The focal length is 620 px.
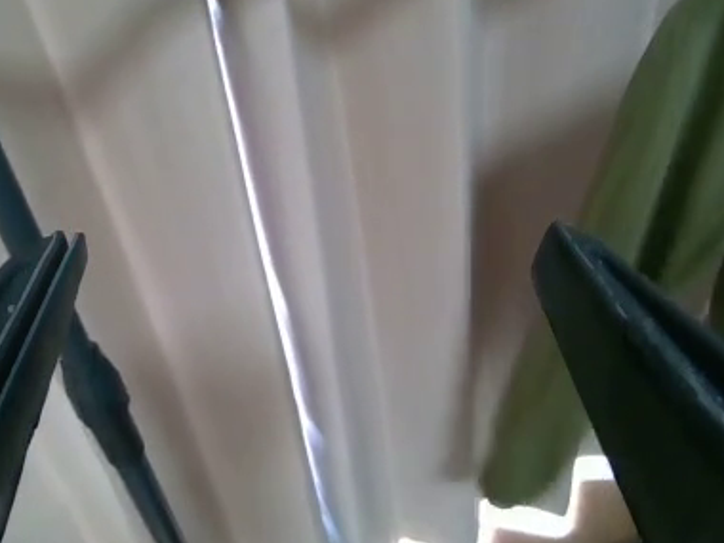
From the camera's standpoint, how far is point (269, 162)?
18.28 inches

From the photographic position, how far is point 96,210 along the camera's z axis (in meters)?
0.48

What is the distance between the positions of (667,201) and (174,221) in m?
0.35

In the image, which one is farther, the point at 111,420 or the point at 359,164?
the point at 359,164

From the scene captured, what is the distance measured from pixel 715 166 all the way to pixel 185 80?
340 millimetres

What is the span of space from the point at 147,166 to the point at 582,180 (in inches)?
17.39

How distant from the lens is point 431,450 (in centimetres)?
86.7

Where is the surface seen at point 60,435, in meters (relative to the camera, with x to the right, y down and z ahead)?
(-0.303, 0.165, 0.582)

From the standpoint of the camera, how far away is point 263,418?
652mm

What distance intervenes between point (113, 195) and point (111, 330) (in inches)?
5.18

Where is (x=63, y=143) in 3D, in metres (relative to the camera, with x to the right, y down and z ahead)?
(-0.223, -0.097, 0.436)

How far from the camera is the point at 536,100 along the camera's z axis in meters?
0.60

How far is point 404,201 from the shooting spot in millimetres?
589

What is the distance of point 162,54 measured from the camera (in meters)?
0.40

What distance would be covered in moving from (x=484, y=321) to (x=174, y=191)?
414 millimetres

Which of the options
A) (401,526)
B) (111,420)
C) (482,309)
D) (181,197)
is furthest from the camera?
(401,526)

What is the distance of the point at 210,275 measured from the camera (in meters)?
0.53

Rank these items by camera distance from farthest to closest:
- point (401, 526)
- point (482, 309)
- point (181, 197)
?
point (401, 526) > point (482, 309) > point (181, 197)

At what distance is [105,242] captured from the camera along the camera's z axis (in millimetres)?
498

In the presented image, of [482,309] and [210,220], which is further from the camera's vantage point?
[482,309]

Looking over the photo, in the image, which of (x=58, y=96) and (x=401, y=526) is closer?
(x=58, y=96)

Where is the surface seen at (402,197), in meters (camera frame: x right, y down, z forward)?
(0.034, -0.069, 0.585)

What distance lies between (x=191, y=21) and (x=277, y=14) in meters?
0.06
